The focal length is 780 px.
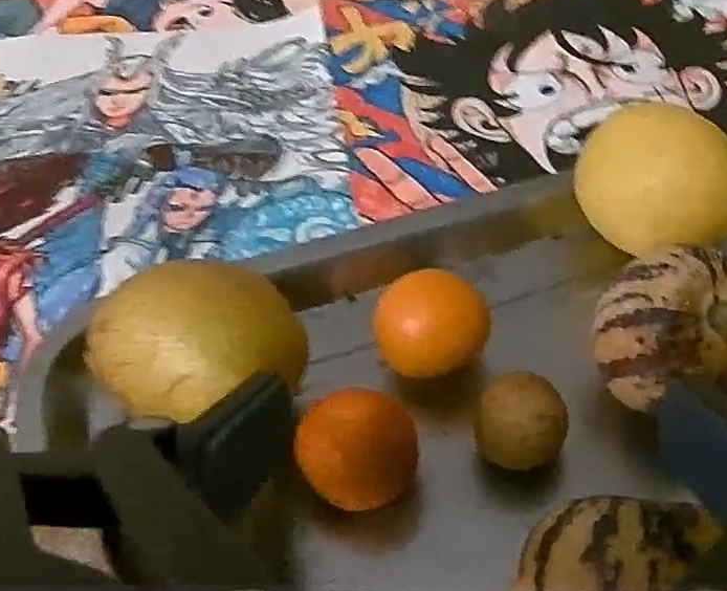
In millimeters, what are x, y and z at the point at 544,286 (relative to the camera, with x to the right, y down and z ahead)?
(63, -3, 268)

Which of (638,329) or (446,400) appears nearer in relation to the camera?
(638,329)

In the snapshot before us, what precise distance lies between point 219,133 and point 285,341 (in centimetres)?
16.9

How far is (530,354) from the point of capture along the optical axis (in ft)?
0.814

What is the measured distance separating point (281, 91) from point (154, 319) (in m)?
0.197

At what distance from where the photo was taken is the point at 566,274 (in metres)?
0.271

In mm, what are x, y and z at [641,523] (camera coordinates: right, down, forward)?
(55, 48, 146)

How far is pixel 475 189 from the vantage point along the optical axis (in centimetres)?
31.1

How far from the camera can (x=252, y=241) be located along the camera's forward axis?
0.299 m

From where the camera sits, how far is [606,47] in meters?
0.371

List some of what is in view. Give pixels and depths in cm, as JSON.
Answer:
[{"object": "striped melon", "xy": [679, 327], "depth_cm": 19.4}, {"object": "lemon", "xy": [660, 180], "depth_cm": 24.1}, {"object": "pale yellow-green fruit", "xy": [195, 341], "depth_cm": 20.4}, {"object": "small brown fruit", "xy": [522, 421], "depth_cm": 20.7}]

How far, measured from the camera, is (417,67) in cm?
37.5

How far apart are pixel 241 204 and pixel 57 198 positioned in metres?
0.085

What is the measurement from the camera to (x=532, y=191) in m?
0.287

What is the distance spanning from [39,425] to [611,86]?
0.947 ft

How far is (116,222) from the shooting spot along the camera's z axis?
1.008 ft

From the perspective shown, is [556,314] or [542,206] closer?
[556,314]

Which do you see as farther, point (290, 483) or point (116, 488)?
point (290, 483)
